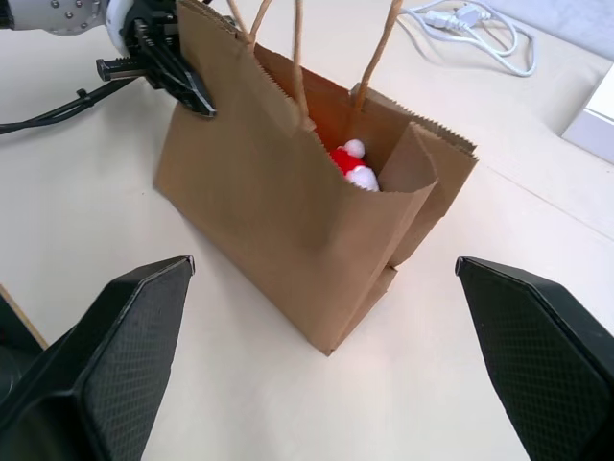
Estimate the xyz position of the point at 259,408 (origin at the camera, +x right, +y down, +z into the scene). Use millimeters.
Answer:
(-25, 106, 224)

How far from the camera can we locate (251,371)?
0.772ft

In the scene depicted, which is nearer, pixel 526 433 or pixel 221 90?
pixel 526 433

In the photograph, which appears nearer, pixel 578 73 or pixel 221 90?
pixel 221 90

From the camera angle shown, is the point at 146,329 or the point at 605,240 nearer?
the point at 146,329

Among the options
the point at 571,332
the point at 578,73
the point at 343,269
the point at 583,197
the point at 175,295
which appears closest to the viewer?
the point at 571,332

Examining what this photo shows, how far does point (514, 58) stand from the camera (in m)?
0.557

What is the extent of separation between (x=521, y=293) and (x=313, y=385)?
0.186 meters

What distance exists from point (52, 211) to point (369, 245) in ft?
0.791

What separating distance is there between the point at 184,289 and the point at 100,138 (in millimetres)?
290

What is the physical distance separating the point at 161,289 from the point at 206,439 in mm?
169

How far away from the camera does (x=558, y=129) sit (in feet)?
1.520

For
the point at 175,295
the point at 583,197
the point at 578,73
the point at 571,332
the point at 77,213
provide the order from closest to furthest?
the point at 571,332
the point at 175,295
the point at 77,213
the point at 583,197
the point at 578,73

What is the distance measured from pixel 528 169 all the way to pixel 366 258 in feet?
1.045

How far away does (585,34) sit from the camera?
2.022 feet

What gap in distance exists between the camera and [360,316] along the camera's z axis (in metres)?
0.261

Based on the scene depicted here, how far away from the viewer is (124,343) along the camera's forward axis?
63 millimetres

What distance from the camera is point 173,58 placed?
246 mm

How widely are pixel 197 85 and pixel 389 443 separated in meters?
0.246

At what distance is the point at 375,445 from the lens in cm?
21.9

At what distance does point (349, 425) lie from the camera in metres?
0.224

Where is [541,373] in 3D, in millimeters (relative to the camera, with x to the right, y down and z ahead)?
(43, 25, 67)

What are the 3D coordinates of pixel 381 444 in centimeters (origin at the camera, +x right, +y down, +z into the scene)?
(4.6, 12.5, 22.0)
